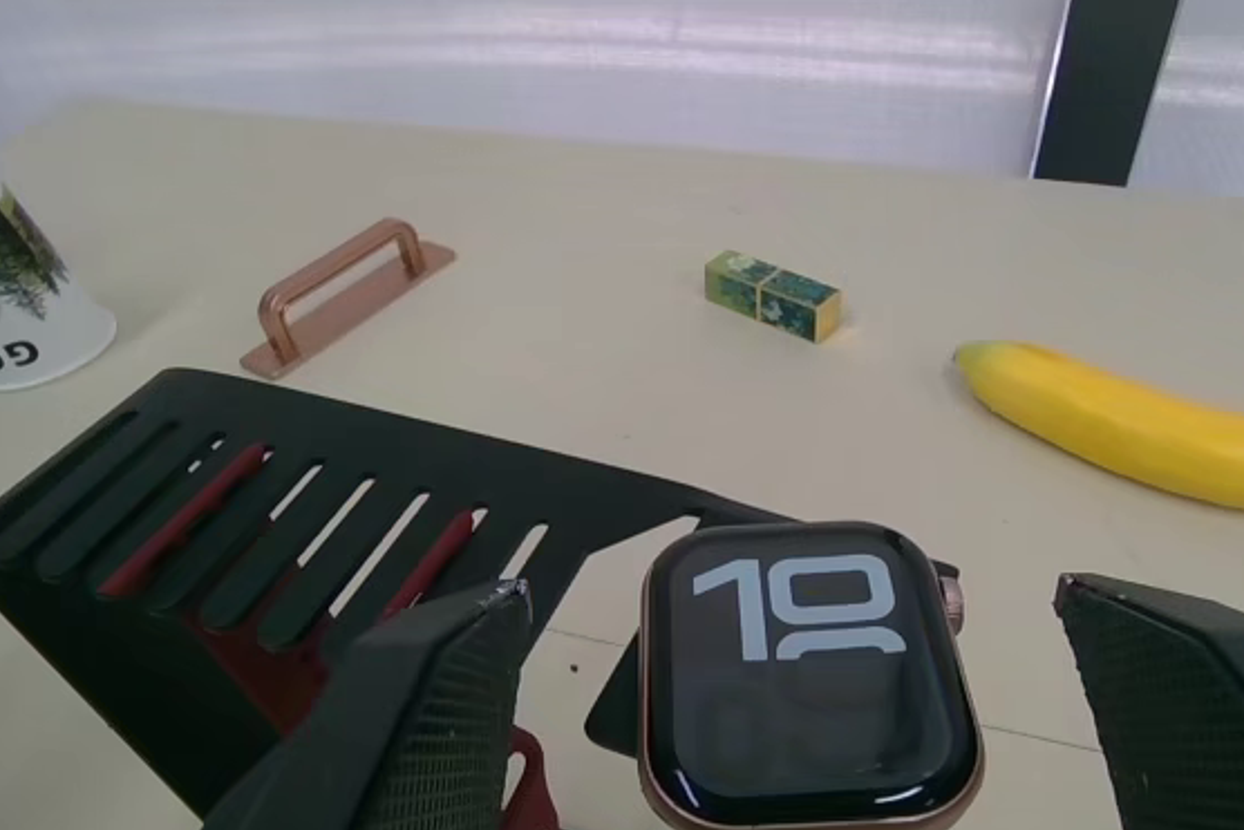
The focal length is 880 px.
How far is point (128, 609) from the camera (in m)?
0.137
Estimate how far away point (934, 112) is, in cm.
68.3
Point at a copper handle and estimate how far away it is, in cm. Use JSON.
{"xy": [363, 244], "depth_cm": 47.1}
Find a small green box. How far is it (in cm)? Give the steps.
Pixel: (757, 289)
Edges: (706, 271), (839, 320)
Span in the image = sqrt((839 - 706)**2 + (320 - 271)**2) = 142 px
Physical span ~ 7.6 cm
Distance = focal length * physical span / span in the image = 880 * 7.6 / 142 = 47.1 cm
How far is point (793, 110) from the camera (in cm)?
70.9
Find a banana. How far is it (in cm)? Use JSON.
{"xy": [1238, 461], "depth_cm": 33.2}
